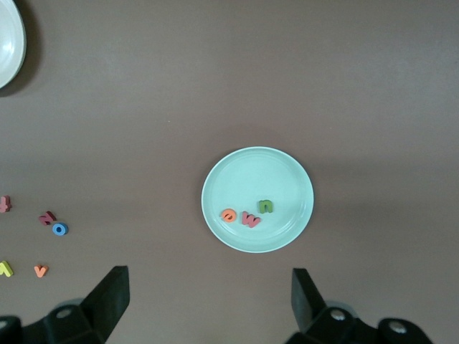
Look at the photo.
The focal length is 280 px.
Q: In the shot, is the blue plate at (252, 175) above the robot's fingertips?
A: Yes
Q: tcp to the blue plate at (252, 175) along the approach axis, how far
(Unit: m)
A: 0.338 m
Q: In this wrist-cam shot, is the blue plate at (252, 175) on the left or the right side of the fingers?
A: Right
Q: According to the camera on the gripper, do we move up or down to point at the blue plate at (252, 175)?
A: Up
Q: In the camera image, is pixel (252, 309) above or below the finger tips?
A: Below
